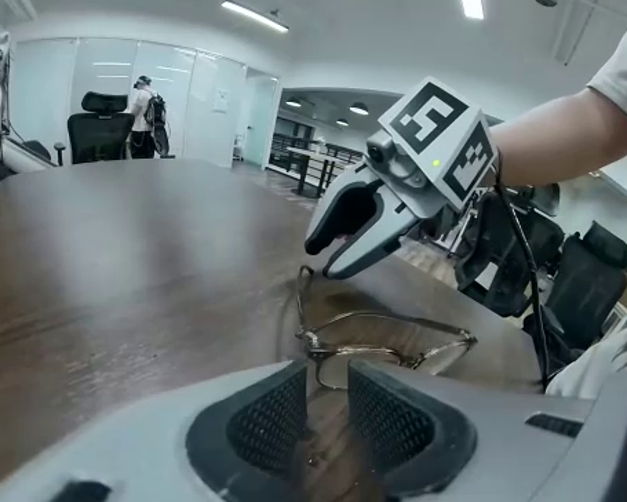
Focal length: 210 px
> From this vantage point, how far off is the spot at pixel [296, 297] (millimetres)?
~212mm
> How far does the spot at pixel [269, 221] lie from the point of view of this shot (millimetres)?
~374mm
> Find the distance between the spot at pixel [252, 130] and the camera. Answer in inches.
~193.6in
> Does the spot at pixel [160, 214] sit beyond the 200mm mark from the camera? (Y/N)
Y
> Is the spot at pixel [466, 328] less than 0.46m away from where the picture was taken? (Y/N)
Y
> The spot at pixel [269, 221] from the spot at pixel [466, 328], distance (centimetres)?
~36.1cm
